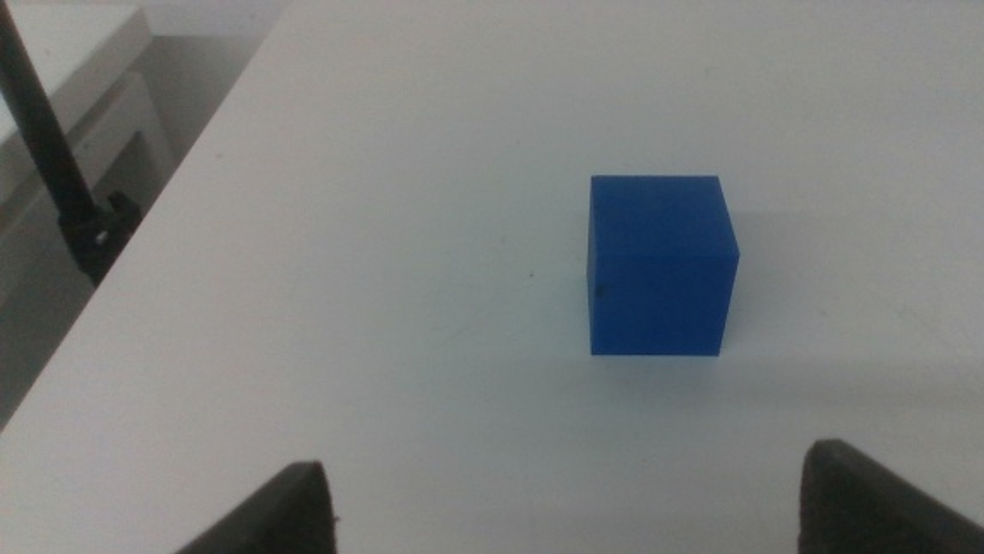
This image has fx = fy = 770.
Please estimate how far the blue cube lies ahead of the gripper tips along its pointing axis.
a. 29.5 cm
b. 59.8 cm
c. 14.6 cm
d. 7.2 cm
c
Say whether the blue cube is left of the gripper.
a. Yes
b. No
b
